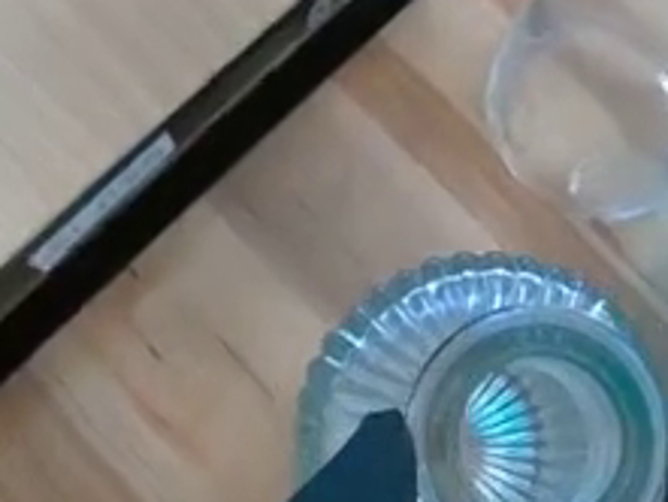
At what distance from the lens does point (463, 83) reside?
0.25m

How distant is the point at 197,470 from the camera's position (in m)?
0.23

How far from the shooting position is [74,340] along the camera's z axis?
0.24 metres

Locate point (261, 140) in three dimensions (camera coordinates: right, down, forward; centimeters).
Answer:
(-1.7, -2.7, 24.6)

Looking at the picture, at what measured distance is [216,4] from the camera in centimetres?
20.7

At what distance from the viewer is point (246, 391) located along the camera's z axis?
0.769 feet

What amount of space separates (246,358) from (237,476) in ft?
0.09

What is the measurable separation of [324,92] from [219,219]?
0.04 m

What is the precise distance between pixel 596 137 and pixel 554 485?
131 millimetres

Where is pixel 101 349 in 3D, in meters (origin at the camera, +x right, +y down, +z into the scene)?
(-0.054, 0.023, 0.238)

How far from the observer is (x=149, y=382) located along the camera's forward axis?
0.24 metres

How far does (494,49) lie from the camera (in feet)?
0.82

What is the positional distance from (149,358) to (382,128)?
79 mm

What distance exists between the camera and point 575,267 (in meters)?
0.24

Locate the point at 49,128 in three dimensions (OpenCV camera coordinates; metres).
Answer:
(-0.055, -0.024, 0.202)

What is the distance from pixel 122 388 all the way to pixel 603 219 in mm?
123

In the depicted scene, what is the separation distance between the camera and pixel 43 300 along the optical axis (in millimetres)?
227
